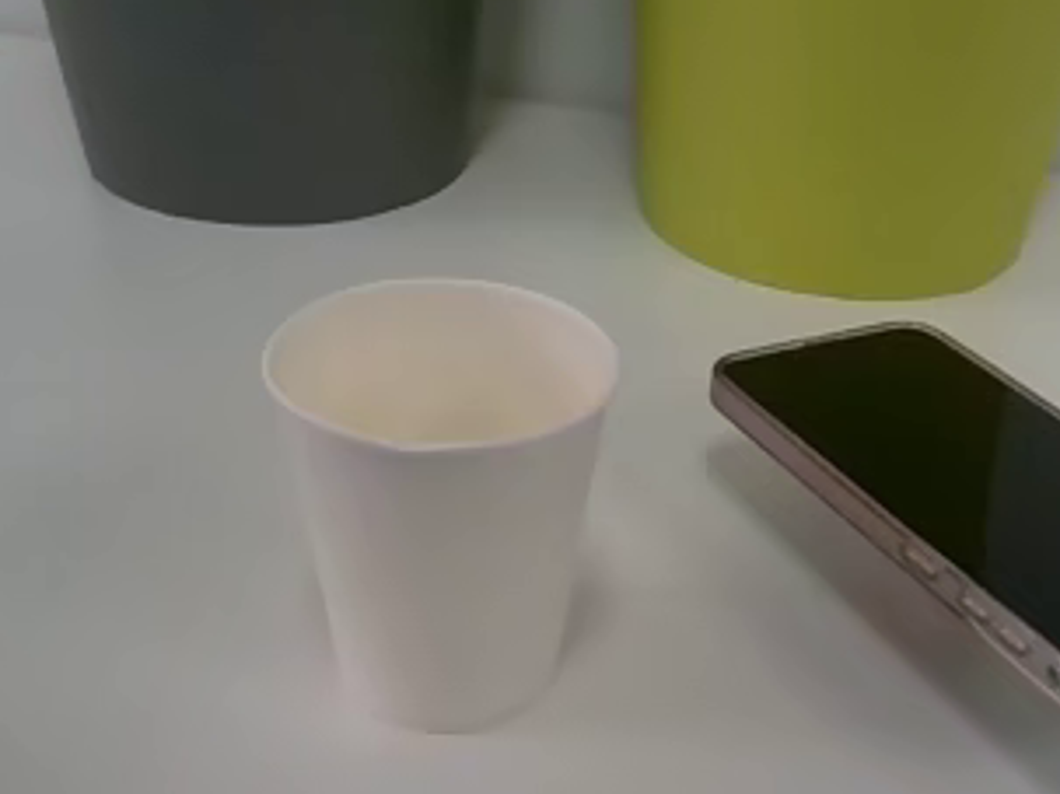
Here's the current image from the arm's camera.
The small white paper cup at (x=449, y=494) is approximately 5.7 centimetres in width.
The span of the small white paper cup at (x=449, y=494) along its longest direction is 10.1 centimetres.
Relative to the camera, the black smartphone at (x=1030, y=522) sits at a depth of 33.0 centimetres.
